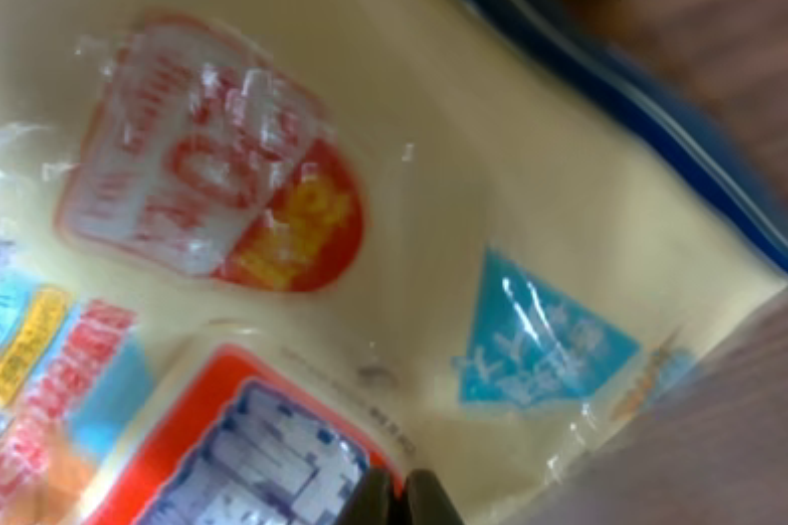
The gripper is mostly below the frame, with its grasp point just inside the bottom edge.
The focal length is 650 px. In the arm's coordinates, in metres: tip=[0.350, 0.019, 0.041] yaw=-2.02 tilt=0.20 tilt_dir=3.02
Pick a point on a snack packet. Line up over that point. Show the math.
Snack packet: pixel (318, 230)
Where the gripper would land: (383, 321)
Error right in the picture ≈ -0.011 m
Error up in the picture ≈ 0.019 m
Picture right, in the arm's axes = (cos(yaw), sin(yaw)) = (cos(-2.02), sin(-2.02)) = (-0.434, -0.901)
Picture up, in the arm's axes = (-sin(yaw), cos(yaw)) = (0.901, -0.434)
Move = error right · picture right + error up · picture up = -0.011 · (-0.434, -0.901) + 0.019 · (0.901, -0.434) = (0.022, 0.002) m
Goal = tip + move = (0.350, 0.019) + (0.022, 0.002) = (0.372, 0.021) m
Length of the move = √(0.022² + 0.002²) = 0.022 m
Lined up to begin with (within 0.02 m)? 0.022 ≥ 0.02, so no
